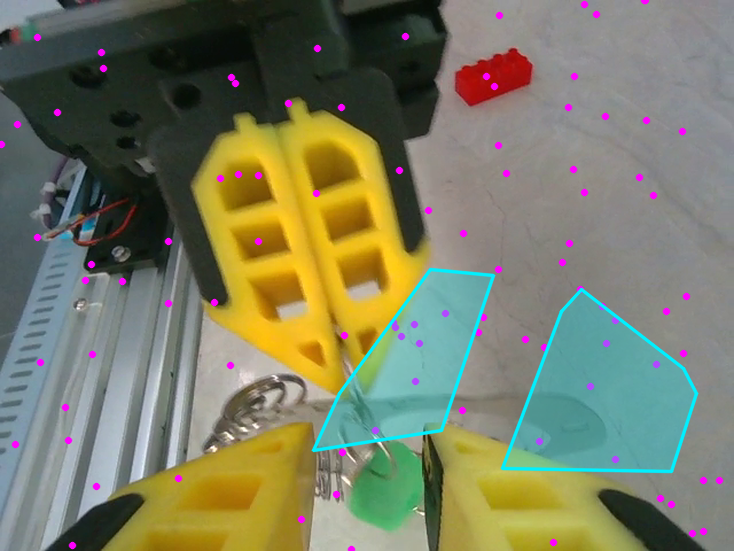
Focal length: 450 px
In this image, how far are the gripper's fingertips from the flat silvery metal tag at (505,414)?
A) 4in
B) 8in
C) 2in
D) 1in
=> B
